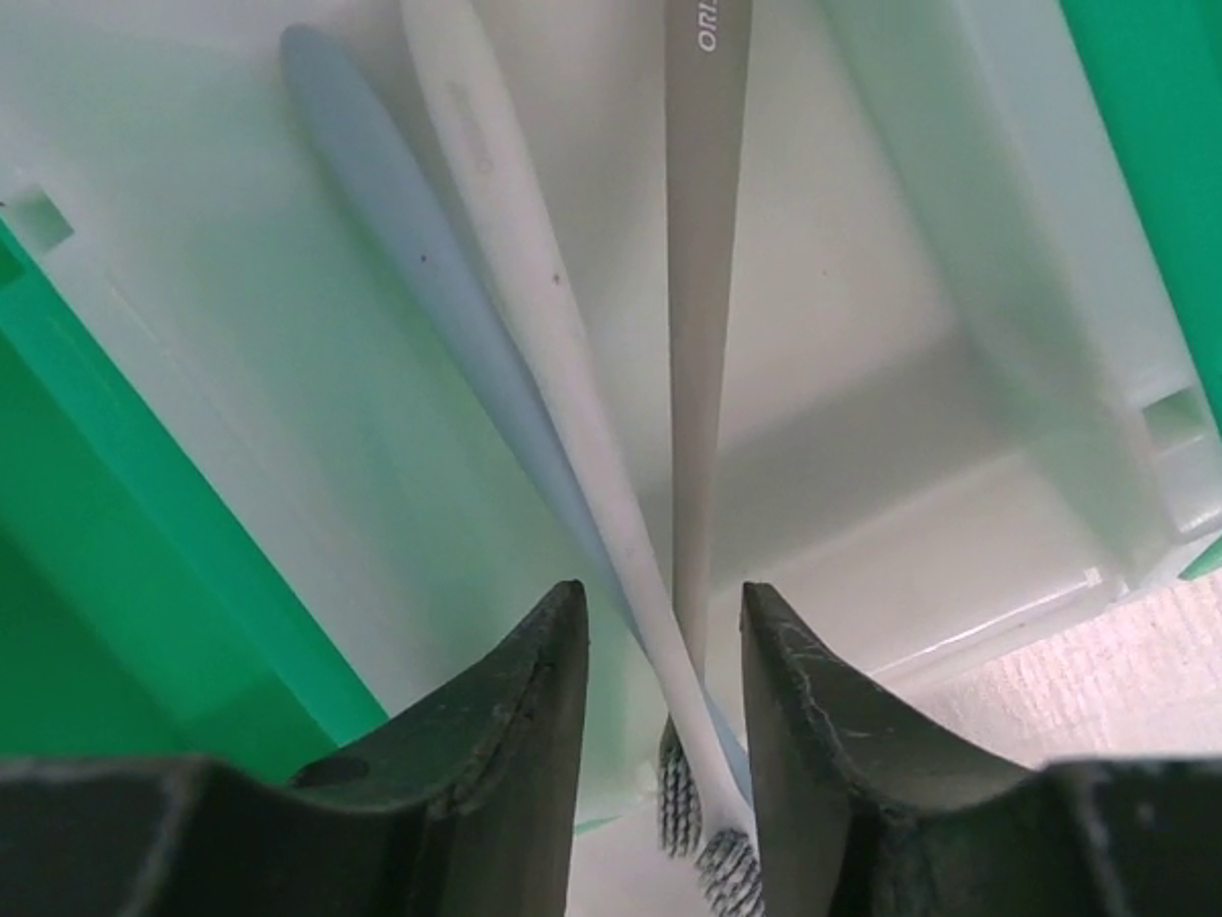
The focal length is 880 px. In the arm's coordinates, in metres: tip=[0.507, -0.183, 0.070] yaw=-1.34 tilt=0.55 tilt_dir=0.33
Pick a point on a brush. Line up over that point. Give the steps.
Brush: at (473, 113)
Where the gripper would land: (664, 589)
Offset right in the picture ≈ -0.035 m
Offset up in the picture ≈ 0.078 m
Picture right, in the arm's axes = (cos(yaw), sin(yaw)) = (cos(-1.34), sin(-1.34)) = (0.229, -0.973)
Picture up, in the arm's axes = (-sin(yaw), cos(yaw)) = (0.973, 0.229)
Move = offset right × picture right + offset up × picture up = -0.035 × (0.229, -0.973) + 0.078 × (0.973, 0.229) = (0.068, 0.052) m
Target = tip + move = (0.507, -0.183) + (0.068, 0.052) = (0.575, -0.131) m
Distance to move = √(0.068² + 0.052²) = 0.086 m
Lined up already (within 0.02 m)? 0.086 ≥ 0.02, so no
